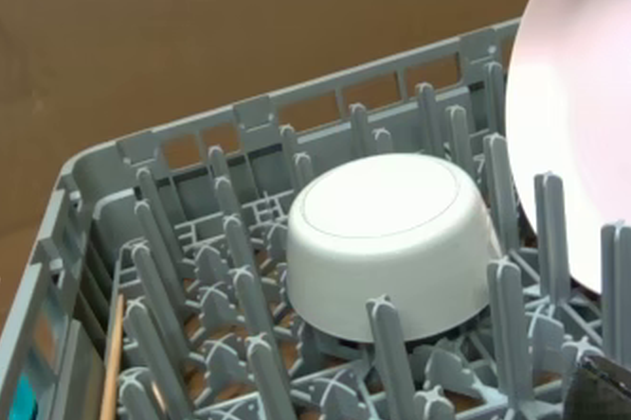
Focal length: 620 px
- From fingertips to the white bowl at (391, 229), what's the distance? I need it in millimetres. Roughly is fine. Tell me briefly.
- 197 millimetres in a straight line.
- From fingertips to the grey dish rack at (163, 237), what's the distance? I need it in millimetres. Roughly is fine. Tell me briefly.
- 373 millimetres in a straight line.
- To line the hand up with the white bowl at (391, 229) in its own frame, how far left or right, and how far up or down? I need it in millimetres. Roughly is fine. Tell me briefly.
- It's 55 millimetres right and 75 millimetres down.
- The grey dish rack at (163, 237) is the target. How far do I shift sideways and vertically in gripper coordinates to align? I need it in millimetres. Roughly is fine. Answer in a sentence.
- It's 81 millimetres left and 170 millimetres down in the gripper's frame.
